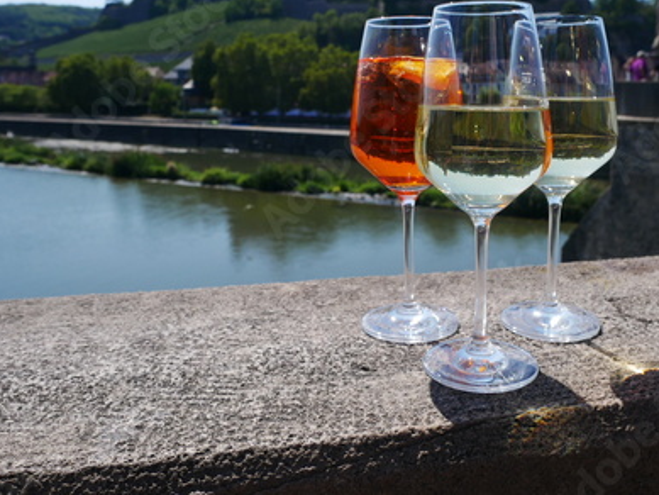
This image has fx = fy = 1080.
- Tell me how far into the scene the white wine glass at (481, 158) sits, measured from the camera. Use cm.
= 60.8
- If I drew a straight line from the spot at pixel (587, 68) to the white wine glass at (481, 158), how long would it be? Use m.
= 0.082
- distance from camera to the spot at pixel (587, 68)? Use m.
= 0.621
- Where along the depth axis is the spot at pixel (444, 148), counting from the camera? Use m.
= 0.609
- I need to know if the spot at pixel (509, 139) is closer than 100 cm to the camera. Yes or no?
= yes
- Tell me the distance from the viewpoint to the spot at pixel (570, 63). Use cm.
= 62.1
